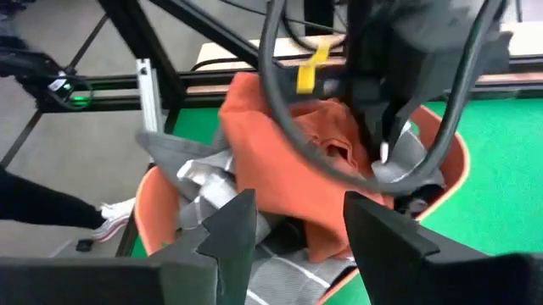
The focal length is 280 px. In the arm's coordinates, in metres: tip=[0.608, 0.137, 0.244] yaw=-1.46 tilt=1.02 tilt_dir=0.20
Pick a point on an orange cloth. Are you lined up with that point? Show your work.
Orange cloth: pixel (260, 165)
Spot straight below the gripper: (310, 263)
Error right in the picture ≈ -0.028 m
Error up in the picture ≈ 0.055 m
Picture right, in the arm's axes = (cos(yaw), sin(yaw)) = (cos(-1.46), sin(-1.46)) = (0.111, -0.994)
Picture up, in the arm's axes = (-sin(yaw), cos(yaw)) = (0.994, 0.111)
Move = error right × picture right + error up × picture up = -0.028 × (0.111, -0.994) + 0.055 × (0.994, 0.111) = (0.052, 0.034) m
Goal = tip + move = (0.608, 0.137) + (0.052, 0.034) = (0.660, 0.171) m
Distance to move = √(0.052² + 0.034²) = 0.062 m
Lined up (within 0.02 m)? 0.062 ≥ 0.02, so no
